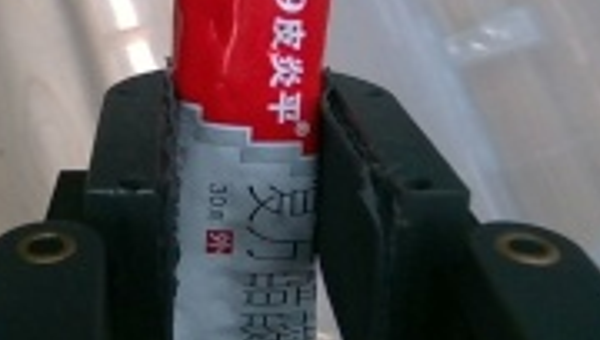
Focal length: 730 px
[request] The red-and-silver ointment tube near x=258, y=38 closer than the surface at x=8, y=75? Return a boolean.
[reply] True
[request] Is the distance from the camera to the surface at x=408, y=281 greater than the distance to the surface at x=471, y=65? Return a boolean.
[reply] False
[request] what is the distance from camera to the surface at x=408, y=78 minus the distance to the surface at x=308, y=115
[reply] 24.4cm.
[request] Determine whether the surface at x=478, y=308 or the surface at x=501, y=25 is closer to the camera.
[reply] The surface at x=478, y=308.
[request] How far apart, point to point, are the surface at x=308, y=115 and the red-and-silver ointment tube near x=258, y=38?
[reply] 1.2cm.
